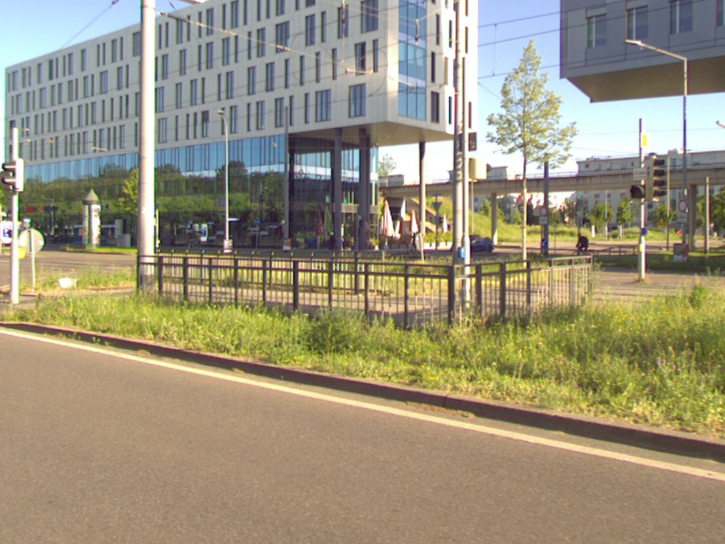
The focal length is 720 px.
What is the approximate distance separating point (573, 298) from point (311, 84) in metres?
55.9

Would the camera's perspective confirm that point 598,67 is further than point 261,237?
No

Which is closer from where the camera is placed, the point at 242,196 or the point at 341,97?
the point at 341,97

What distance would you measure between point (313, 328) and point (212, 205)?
219ft

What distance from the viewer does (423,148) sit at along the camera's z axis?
238 feet

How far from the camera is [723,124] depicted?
2553cm

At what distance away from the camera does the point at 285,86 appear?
67121 millimetres

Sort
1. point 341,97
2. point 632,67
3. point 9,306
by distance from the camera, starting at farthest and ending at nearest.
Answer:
point 341,97, point 632,67, point 9,306

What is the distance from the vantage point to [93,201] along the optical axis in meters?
64.7

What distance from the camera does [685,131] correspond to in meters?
33.1

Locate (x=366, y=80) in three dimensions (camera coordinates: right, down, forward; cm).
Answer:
(40, -1575, 5996)

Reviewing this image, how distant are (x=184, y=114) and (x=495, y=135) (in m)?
60.3

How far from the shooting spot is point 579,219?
149ft

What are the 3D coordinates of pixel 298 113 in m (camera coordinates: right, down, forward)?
(-5.87, -14.17, 65.55)

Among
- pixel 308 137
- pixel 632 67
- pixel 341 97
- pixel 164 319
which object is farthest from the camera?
pixel 308 137

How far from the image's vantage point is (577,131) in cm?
2168

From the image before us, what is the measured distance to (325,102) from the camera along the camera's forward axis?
63.5 meters

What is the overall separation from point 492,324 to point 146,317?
4.72 m

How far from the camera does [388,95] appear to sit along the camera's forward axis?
59.0 m

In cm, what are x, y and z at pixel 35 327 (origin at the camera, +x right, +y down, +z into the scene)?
(-472, 77, 1054)

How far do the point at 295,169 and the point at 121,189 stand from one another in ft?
51.9

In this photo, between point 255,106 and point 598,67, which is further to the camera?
point 255,106

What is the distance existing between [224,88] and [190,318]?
6649 cm
